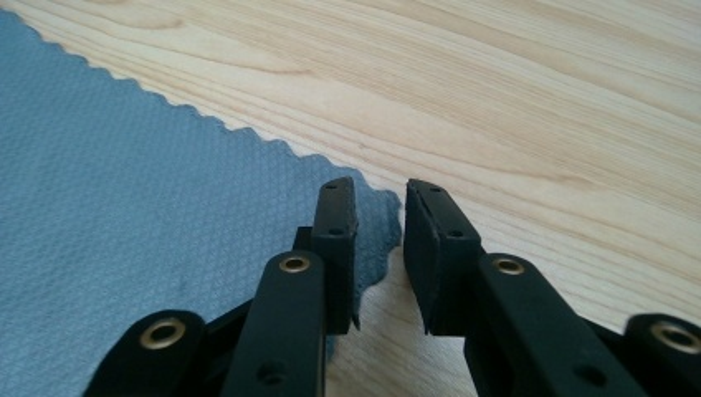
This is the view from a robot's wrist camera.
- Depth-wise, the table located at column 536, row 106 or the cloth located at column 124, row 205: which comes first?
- The cloth
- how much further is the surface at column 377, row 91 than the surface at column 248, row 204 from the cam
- ~2.8 cm
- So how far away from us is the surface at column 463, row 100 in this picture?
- ~14.6 cm
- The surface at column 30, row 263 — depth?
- ~10.4 cm
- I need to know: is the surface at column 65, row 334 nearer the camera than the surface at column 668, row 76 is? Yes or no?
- Yes
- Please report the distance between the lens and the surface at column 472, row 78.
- ~15.3 cm
